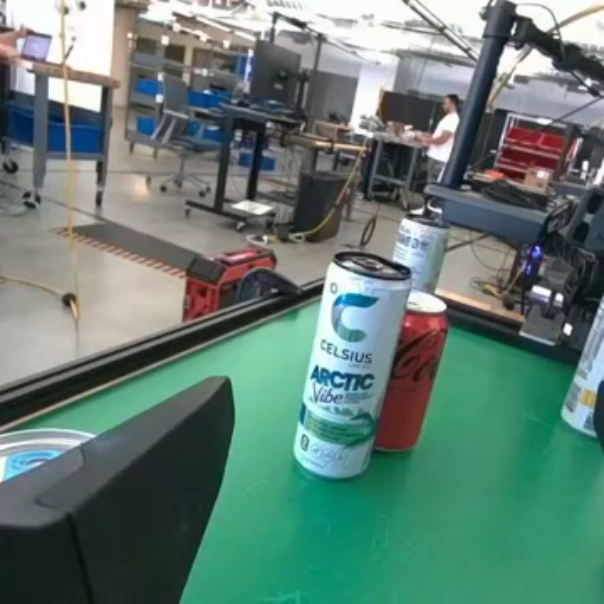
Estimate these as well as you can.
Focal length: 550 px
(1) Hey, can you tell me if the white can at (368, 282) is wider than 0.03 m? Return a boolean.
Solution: True
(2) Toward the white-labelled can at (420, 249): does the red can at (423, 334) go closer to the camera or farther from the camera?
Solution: Farther
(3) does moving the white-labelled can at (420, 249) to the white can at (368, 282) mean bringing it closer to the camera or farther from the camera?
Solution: Closer
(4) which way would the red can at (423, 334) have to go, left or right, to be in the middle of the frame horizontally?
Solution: Left
